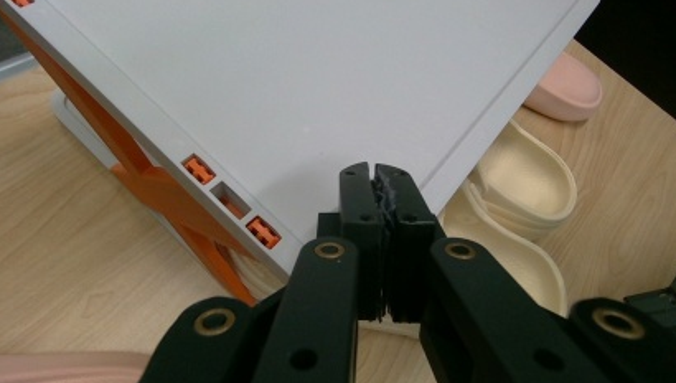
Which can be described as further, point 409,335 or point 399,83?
point 409,335

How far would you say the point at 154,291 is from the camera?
24.2 centimetres

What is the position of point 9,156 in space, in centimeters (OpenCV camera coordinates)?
(-23.8, -2.6, 25.6)

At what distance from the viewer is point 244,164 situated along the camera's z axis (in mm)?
109

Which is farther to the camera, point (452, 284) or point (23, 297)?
point (23, 297)

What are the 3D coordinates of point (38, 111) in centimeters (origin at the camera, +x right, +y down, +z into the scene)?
(-23.3, -6.2, 27.5)

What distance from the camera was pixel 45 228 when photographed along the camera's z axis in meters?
0.24

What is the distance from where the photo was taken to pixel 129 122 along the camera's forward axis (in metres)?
0.11

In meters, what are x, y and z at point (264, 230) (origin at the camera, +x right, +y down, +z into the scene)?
(-0.021, 0.011, 0.100)

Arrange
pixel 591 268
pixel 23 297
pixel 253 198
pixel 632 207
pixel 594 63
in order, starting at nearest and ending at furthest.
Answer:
pixel 253 198 → pixel 23 297 → pixel 591 268 → pixel 632 207 → pixel 594 63

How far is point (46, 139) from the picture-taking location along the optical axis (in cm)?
26.7

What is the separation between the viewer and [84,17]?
118mm

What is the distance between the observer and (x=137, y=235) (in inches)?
10.00

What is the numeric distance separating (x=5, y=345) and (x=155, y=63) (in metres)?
0.21

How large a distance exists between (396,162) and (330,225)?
0.04m

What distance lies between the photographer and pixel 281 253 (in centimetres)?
9.9

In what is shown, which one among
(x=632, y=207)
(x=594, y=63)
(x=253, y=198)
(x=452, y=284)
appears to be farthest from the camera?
(x=594, y=63)

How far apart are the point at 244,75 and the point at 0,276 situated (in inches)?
9.00

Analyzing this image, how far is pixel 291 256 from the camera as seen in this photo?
99mm

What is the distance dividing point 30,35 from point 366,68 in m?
0.12

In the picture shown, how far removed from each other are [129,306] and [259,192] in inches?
7.40

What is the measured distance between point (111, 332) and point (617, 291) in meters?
0.42

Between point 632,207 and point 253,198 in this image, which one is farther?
point 632,207
